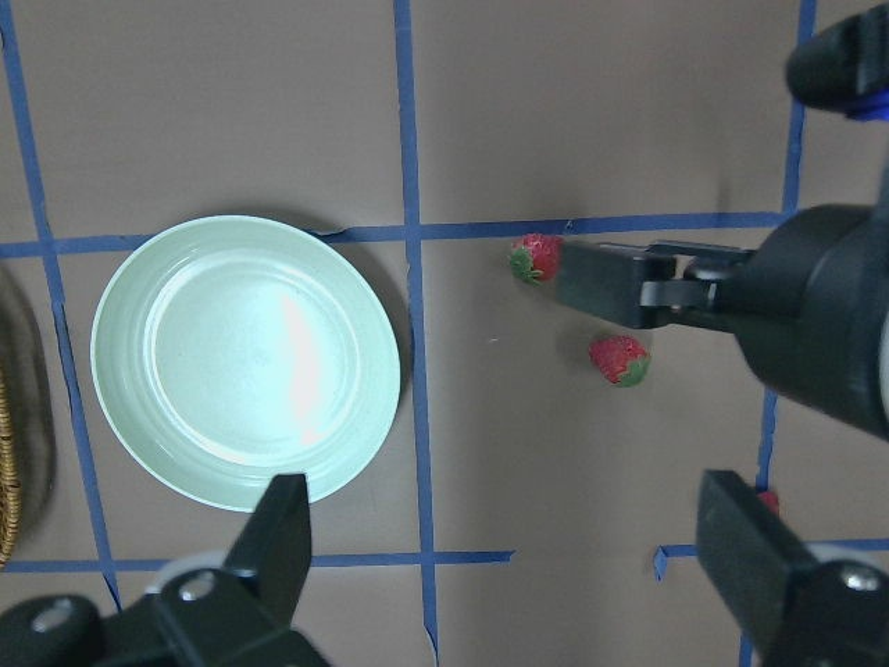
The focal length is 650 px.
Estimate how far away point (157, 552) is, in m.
0.473
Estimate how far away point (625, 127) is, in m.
0.395
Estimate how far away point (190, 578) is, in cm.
9.9
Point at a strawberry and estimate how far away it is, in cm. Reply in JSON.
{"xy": [621, 357], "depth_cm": 40.6}
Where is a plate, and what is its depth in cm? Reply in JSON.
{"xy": [245, 353], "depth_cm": 43.0}
